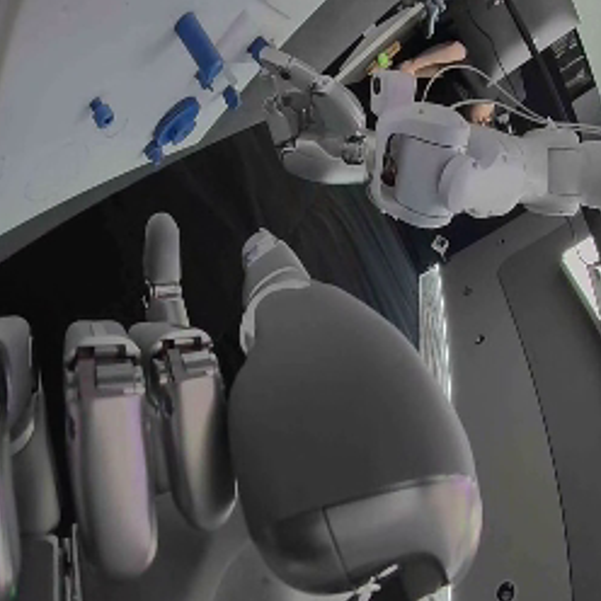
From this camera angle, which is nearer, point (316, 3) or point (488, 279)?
point (316, 3)

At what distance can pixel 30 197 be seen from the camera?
193 millimetres

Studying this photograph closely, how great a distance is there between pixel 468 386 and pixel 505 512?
737mm

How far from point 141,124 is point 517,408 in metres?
1.911

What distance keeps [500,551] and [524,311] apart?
1.247 m

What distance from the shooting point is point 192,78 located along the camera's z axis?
0.880ft

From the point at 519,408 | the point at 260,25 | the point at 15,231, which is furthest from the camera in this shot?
the point at 519,408

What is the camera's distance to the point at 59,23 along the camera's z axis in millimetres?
93

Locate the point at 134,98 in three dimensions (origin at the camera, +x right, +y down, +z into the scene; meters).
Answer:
(-0.123, -0.126, 0.206)

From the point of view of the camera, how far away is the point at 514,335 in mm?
1846

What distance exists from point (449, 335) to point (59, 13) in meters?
2.543

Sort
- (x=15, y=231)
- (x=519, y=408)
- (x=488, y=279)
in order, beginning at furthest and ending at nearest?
(x=488, y=279) > (x=519, y=408) > (x=15, y=231)

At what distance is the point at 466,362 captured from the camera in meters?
2.018

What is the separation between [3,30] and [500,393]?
208.8cm

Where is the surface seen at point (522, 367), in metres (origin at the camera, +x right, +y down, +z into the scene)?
(1.286, 0.304, 1.662)

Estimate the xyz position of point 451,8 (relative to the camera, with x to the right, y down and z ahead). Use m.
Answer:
(0.896, -1.260, 1.449)

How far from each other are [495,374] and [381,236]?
3.646 ft

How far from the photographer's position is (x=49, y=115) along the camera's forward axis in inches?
5.24

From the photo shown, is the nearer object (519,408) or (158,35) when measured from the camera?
(158,35)

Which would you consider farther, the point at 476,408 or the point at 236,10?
the point at 476,408

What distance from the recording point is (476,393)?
70.46 inches

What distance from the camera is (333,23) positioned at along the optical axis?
484 mm

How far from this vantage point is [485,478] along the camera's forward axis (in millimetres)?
1400
